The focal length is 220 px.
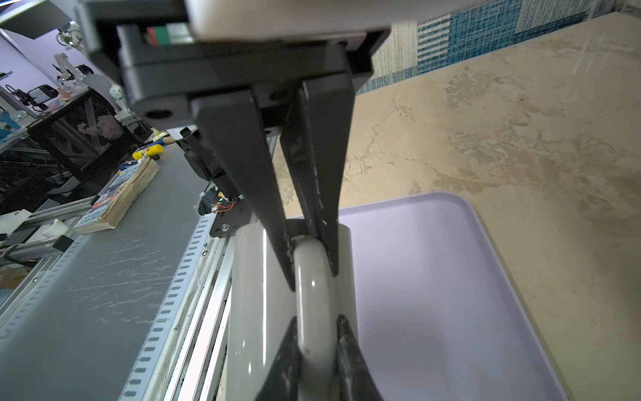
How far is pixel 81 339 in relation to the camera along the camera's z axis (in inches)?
13.86

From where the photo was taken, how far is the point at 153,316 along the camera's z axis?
0.336 metres

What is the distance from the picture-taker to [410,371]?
0.203m

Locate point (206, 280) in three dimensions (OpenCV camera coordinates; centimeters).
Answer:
(-17.1, 11.9, 34.9)

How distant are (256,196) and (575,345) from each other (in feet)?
0.902

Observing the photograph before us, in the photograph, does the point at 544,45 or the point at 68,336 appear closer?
the point at 68,336

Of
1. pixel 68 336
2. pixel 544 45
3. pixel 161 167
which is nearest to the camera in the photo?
pixel 68 336

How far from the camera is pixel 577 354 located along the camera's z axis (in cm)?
17.9

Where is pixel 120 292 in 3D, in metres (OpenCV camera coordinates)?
(-0.339, 0.151, 0.388)

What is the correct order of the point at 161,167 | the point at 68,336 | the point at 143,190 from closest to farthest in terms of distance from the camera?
the point at 68,336 < the point at 143,190 < the point at 161,167

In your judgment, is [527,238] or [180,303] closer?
[527,238]

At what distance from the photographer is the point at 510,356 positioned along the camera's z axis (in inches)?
7.43

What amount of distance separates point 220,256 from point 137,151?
2.077 feet

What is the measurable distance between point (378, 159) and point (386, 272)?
196 mm

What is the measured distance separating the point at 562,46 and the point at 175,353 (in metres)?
0.796

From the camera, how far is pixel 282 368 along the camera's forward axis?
0.211 feet

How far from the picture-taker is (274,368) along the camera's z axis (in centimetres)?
6.5

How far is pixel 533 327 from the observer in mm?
197

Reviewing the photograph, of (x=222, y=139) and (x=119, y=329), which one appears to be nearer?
(x=222, y=139)

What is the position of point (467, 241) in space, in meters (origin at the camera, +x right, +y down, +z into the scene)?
(0.172, 0.046, 0.258)

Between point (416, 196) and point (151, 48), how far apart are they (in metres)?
0.309

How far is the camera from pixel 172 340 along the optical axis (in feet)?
0.993

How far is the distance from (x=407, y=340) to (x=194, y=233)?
0.388 meters
